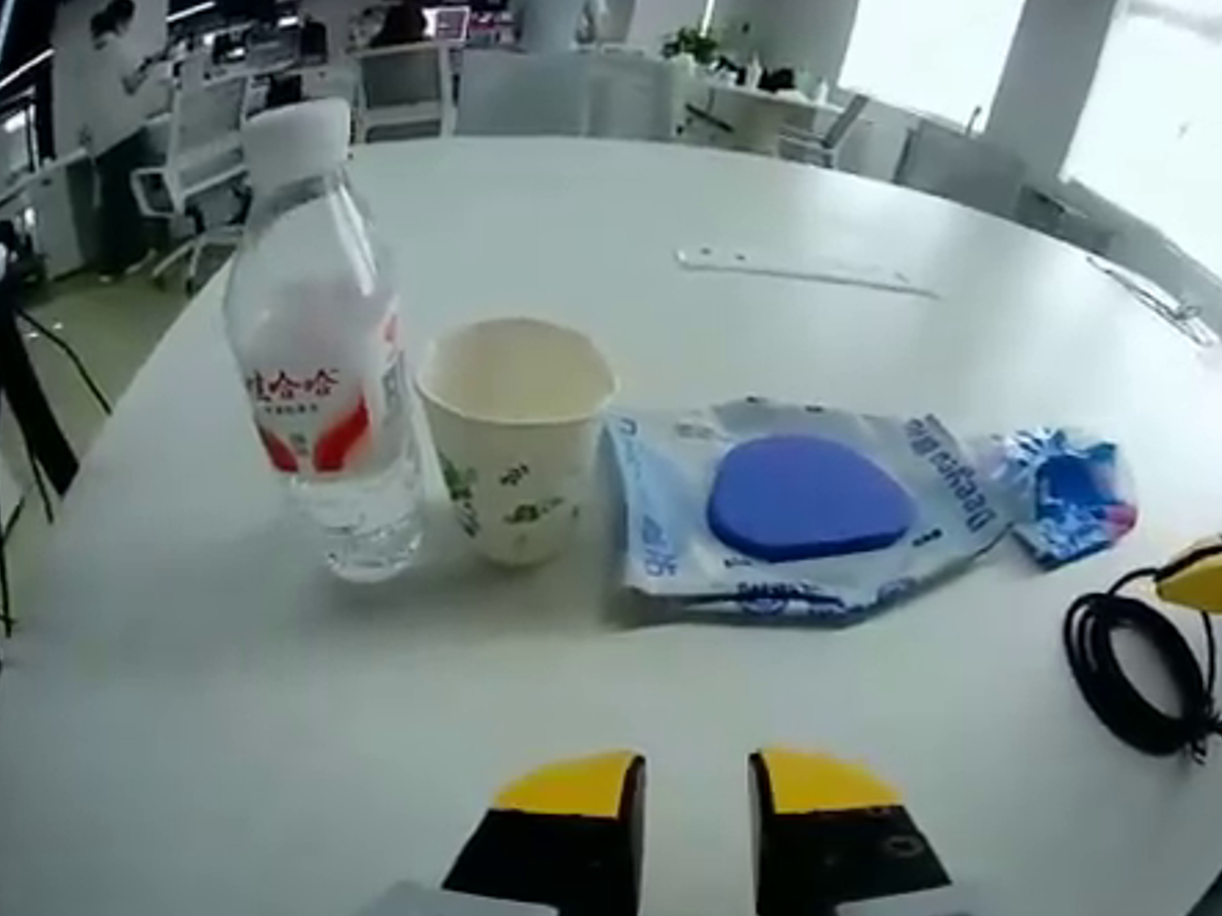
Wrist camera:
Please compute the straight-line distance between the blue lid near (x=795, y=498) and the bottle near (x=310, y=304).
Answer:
Around 21.9 cm.
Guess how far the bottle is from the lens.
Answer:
It's roughly 12.8 cm from the lens.
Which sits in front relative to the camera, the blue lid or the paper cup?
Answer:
The paper cup is the nearer one.
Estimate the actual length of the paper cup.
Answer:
Around 9.5 cm long.
